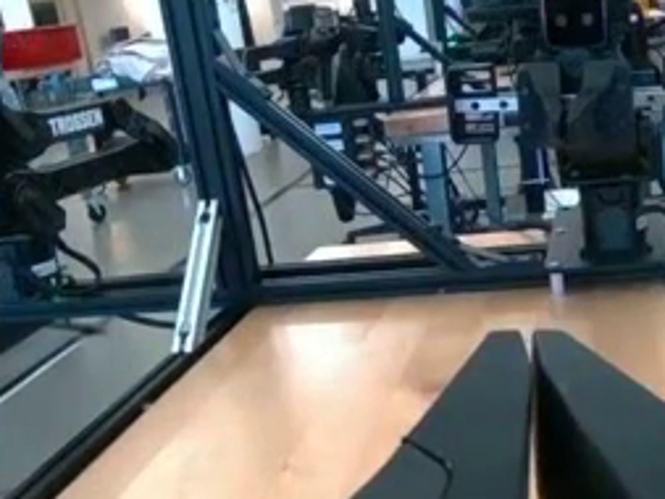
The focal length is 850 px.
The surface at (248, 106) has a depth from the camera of 31.2 in.
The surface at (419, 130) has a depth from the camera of 79.9 in.
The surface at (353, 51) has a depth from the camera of 92.3 in.
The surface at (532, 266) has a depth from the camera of 29.8 in.
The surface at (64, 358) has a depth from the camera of 130.9 in.
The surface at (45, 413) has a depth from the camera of 111.9 in.
